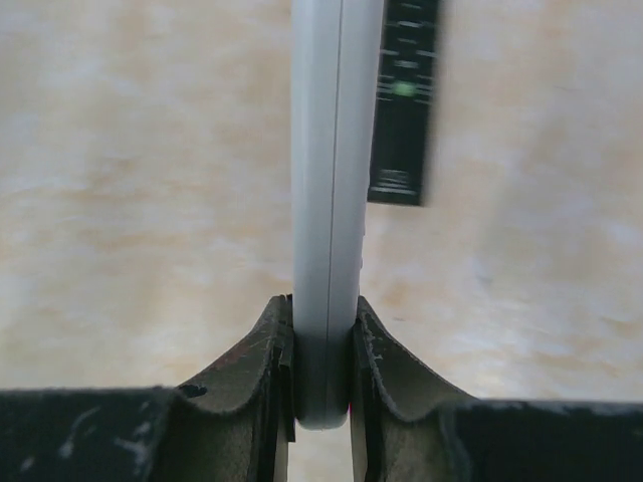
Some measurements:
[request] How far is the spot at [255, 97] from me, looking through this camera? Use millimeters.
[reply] About 297 mm.
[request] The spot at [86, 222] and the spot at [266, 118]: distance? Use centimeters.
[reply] Approximately 15.2 cm.
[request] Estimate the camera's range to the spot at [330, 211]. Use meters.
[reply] Its depth is about 0.093 m.
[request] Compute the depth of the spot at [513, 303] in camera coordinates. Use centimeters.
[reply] It's 26.8 cm away.
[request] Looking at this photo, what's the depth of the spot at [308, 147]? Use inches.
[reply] It's roughly 3.4 in from the lens.
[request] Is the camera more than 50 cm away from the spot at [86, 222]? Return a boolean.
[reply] False
